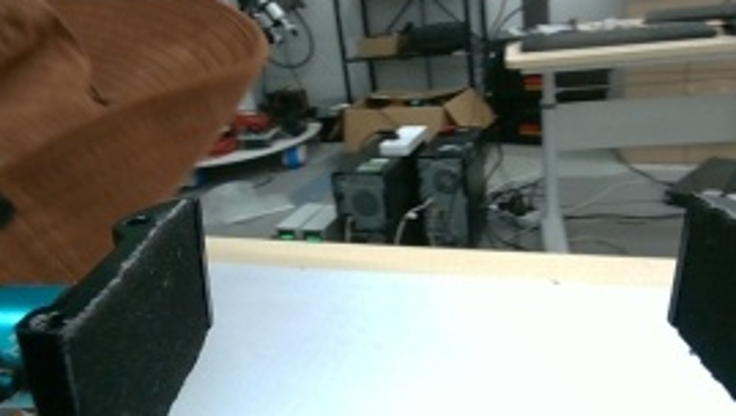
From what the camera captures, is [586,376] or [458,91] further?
[458,91]

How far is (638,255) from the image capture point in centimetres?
186.0

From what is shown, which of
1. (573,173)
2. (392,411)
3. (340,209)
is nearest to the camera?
(392,411)

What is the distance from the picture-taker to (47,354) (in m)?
0.064

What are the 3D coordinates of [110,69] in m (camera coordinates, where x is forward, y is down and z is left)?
(0.371, -0.086, 0.160)

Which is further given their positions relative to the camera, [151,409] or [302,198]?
[302,198]

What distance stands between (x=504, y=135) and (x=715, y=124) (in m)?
1.338

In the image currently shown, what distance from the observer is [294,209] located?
8.397 ft

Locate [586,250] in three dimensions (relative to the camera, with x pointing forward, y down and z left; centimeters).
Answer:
(193.5, 13.9, -71.8)

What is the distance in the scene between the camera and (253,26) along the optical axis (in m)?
0.331

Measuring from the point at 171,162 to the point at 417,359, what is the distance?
19.4 cm

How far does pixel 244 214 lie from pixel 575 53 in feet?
5.285

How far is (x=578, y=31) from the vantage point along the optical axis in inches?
60.43

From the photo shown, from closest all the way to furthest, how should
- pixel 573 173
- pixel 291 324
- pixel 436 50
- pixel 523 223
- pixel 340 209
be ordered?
1. pixel 291 324
2. pixel 340 209
3. pixel 523 223
4. pixel 573 173
5. pixel 436 50

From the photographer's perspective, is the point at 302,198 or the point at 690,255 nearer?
the point at 690,255

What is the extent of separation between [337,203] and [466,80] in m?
1.894

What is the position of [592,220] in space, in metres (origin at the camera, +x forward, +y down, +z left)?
(2.147, 0.045, -0.817)

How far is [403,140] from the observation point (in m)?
1.849

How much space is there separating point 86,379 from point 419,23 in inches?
141.61

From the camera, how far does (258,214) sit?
2.544 metres

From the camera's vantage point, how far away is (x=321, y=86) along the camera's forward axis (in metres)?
3.780

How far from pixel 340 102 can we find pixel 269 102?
50.5cm

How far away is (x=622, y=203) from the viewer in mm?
2240
